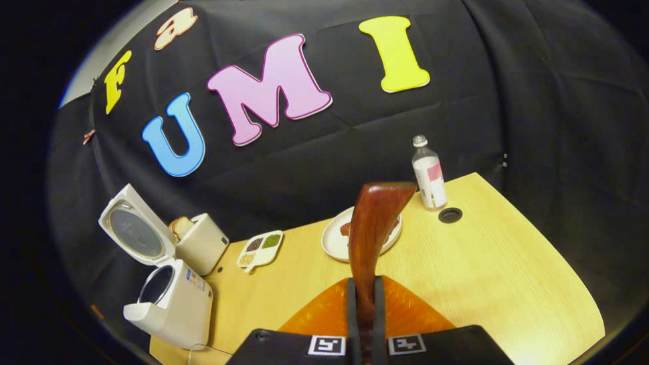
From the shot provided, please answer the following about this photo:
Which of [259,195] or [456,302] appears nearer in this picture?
[456,302]

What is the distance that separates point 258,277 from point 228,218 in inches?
15.48

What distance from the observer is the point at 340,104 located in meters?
0.593

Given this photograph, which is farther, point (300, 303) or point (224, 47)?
point (224, 47)

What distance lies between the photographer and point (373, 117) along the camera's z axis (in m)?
0.599

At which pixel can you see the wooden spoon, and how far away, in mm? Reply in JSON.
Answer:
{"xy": [371, 232], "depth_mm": 102}

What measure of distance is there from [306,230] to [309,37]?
0.661 metres

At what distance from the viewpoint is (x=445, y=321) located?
6.9 centimetres

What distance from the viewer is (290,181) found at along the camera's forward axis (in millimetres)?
720

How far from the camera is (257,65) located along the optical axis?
559mm

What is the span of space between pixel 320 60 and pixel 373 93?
0.196 m

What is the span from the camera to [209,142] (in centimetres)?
68.9

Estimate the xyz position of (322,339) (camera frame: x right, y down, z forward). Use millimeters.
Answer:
(-5, 72, 66)

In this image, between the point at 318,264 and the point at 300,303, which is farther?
the point at 318,264

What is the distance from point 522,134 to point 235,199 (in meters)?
1.067

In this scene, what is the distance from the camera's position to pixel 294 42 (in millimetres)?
517

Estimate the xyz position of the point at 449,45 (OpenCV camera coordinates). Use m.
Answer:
(0.361, -0.499, 0.455)

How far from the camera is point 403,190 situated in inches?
3.73
